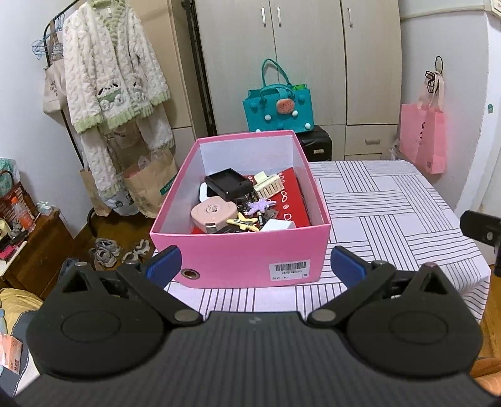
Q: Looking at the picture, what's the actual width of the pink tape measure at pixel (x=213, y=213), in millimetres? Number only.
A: 77
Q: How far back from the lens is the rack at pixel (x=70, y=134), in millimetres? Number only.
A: 1183
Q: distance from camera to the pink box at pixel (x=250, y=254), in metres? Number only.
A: 0.259
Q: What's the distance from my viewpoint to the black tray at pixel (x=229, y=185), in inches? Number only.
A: 17.6
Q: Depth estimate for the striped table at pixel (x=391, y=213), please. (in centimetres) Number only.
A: 39.3
